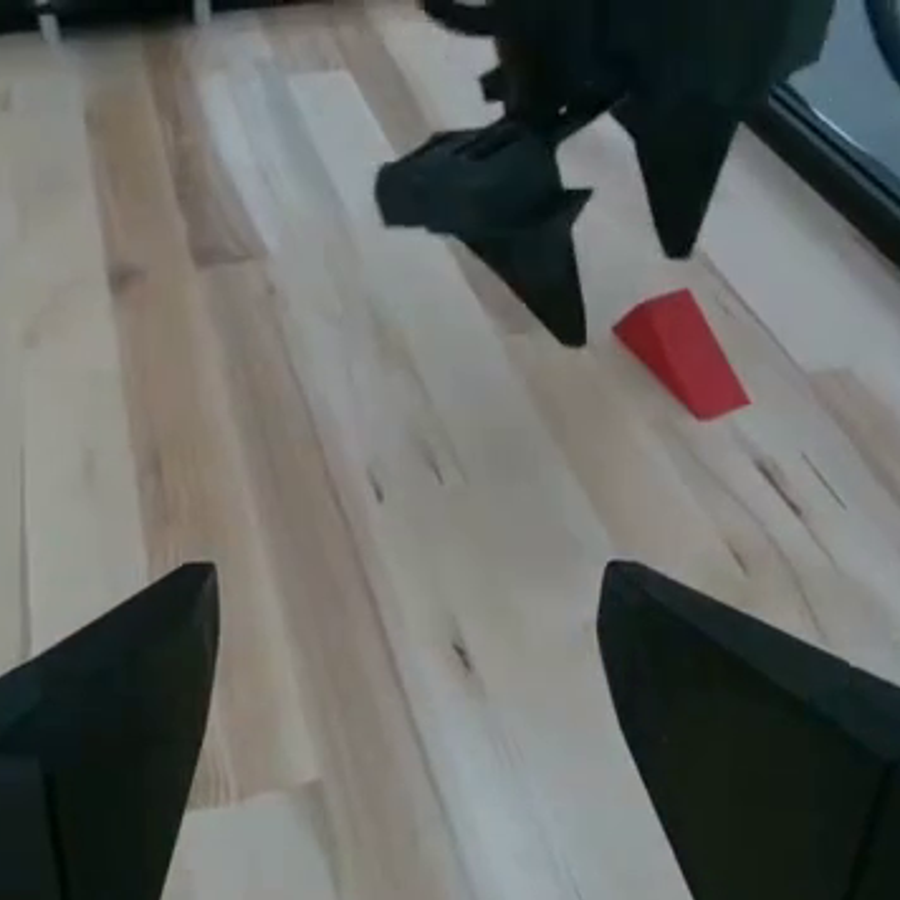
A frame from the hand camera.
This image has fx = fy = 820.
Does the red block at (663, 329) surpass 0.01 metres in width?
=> Yes.
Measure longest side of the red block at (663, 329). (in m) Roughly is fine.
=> Around 0.06 metres.
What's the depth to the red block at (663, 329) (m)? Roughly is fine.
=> Around 0.37 metres.
